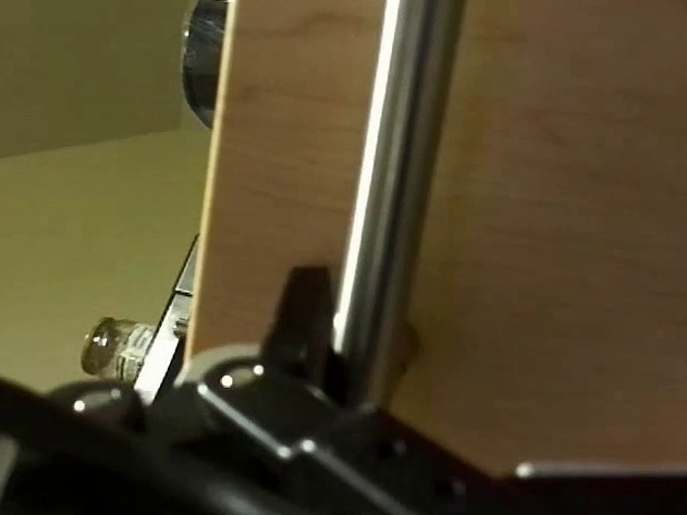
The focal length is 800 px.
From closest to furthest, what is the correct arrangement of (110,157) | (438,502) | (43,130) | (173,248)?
1. (438,502)
2. (173,248)
3. (43,130)
4. (110,157)

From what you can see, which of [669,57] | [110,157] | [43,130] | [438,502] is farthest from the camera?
[110,157]

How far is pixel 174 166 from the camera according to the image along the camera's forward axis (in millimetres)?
4057

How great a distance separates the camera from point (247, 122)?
0.471 feet

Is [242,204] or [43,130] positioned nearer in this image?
[242,204]

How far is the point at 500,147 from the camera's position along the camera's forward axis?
140 millimetres

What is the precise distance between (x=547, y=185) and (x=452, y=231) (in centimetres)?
1.9

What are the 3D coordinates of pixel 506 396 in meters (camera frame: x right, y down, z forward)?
(0.032, 0.027, 0.155)

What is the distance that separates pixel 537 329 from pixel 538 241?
1.8 centimetres

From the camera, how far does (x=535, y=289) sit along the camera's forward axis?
148 millimetres

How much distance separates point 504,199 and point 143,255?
2.937 metres

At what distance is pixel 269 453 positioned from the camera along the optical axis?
0.334 ft

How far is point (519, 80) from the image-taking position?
136 mm

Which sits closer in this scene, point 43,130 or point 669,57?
point 669,57

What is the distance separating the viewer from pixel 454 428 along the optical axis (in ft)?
0.517

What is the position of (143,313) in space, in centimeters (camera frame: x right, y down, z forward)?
(-62.6, 17.2, 258.2)

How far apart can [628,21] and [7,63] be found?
3579 mm

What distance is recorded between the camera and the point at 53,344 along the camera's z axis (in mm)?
2322

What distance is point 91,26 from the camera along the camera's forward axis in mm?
3701

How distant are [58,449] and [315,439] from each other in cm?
3.1

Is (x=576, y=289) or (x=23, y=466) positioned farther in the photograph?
(x=576, y=289)

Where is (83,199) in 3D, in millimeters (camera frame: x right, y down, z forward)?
(-1067, -242, 3372)

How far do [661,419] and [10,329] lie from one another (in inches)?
95.16
